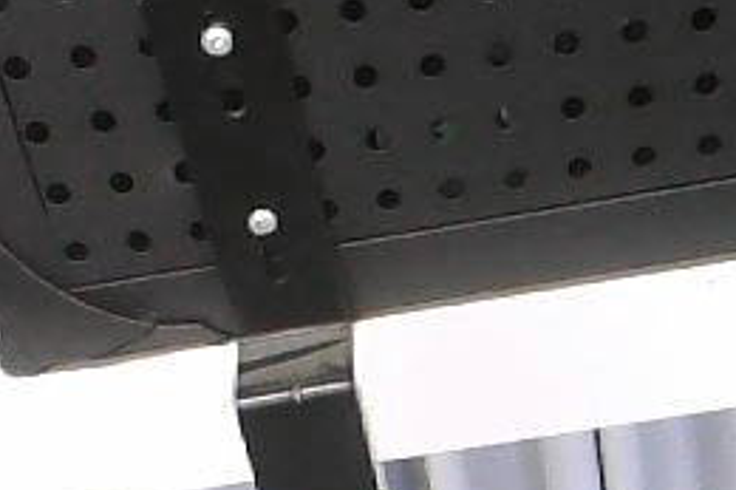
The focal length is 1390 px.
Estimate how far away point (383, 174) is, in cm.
34.5
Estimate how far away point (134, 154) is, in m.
0.34
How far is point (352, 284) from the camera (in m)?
0.36
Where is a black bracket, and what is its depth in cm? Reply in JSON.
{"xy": [210, 24], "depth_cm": 32.1}
